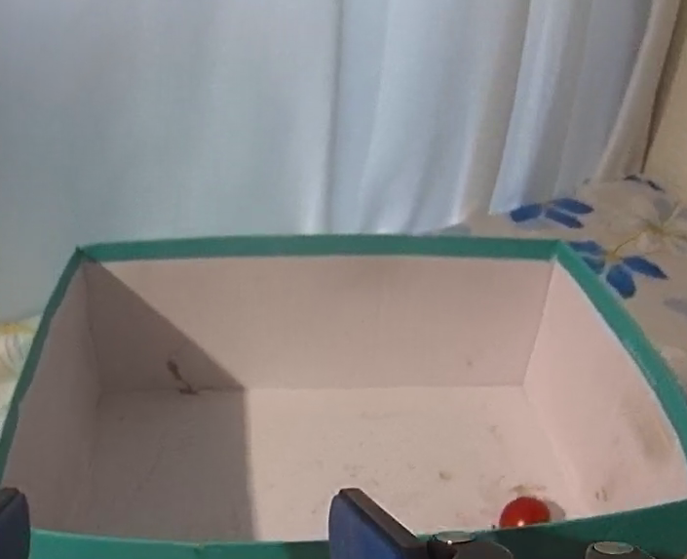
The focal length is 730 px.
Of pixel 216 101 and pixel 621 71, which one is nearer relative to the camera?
pixel 216 101

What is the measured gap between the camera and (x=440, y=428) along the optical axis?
43.4 centimetres

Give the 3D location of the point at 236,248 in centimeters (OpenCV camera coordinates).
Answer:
(-5.9, -1.7, 40.1)

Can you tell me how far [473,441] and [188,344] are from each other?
0.181 meters

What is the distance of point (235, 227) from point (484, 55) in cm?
25.1

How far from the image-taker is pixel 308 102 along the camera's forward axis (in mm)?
523

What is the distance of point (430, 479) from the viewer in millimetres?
398

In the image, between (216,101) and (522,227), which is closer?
(216,101)

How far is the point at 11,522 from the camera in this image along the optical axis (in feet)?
0.366

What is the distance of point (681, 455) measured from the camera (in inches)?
11.19

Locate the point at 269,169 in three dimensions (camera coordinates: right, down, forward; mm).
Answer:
(-54, -82, 539)

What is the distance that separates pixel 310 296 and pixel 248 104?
6.37 inches

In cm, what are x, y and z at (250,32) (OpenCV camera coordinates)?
(-5.7, -16.8, 47.4)

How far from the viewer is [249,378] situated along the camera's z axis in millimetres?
447

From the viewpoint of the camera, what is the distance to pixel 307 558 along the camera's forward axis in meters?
0.229

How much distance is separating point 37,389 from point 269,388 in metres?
0.172

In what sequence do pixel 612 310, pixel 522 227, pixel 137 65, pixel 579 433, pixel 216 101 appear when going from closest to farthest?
pixel 612 310, pixel 579 433, pixel 137 65, pixel 216 101, pixel 522 227

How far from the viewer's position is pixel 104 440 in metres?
0.402

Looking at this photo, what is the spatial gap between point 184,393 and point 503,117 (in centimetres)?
37.1

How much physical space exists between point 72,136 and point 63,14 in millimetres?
81

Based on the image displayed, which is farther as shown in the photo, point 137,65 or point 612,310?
point 137,65

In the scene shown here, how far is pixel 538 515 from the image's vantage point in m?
0.367

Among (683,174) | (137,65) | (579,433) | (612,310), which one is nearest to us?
(612,310)
